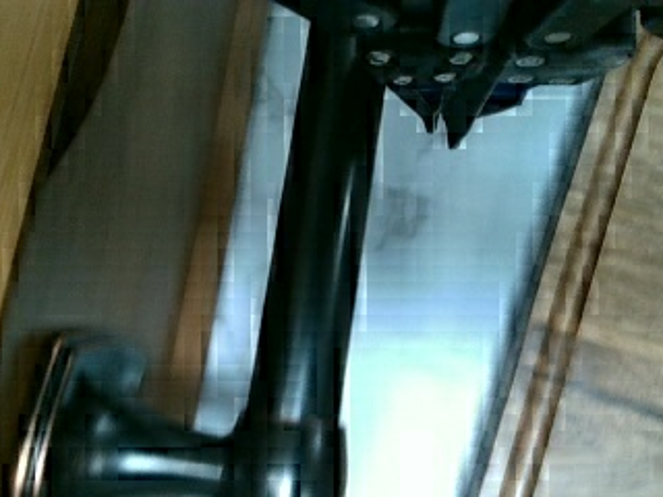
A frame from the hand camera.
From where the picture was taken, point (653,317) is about 20.5 cm away.
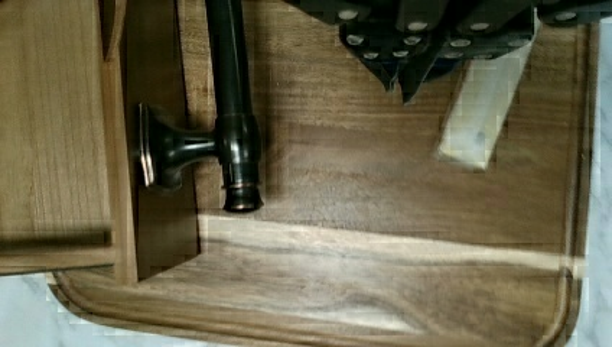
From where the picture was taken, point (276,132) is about 33.1 cm away.
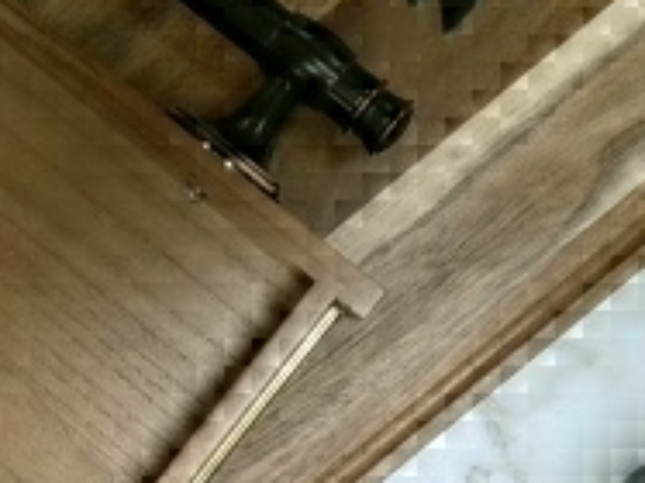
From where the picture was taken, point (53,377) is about 41.8 cm away.
